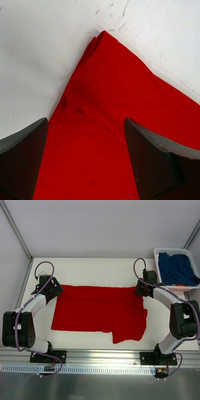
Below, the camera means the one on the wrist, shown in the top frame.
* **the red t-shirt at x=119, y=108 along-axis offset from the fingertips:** 59 mm
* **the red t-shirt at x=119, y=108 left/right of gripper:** right
